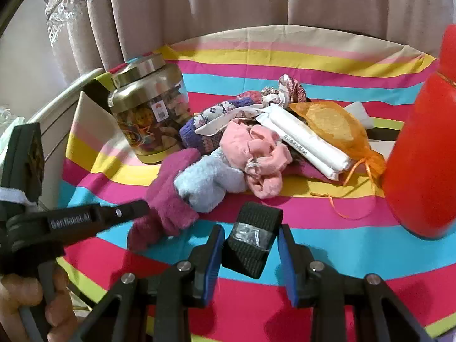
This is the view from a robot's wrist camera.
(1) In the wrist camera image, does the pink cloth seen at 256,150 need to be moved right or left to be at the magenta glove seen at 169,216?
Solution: left
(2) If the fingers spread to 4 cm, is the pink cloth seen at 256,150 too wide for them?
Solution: yes
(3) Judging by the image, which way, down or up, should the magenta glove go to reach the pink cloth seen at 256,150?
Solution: up
